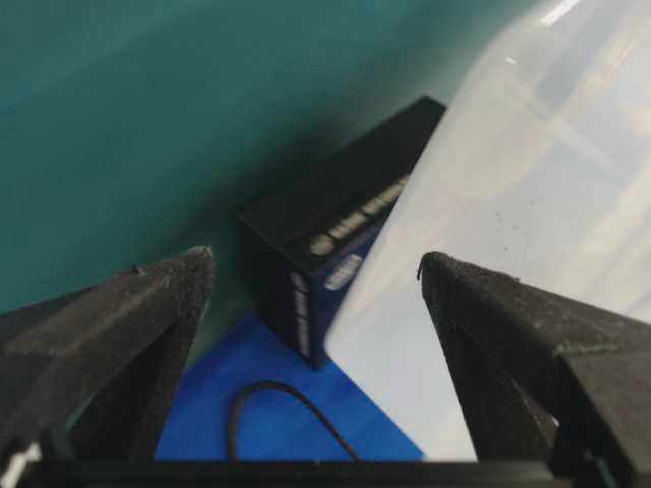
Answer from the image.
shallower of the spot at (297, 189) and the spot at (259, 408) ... the spot at (297, 189)
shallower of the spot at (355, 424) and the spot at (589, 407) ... the spot at (589, 407)
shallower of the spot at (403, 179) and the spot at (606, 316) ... the spot at (606, 316)
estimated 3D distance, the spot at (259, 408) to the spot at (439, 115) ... 183 millimetres
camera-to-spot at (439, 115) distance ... 337 millimetres
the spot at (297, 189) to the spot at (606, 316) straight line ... 206 millimetres
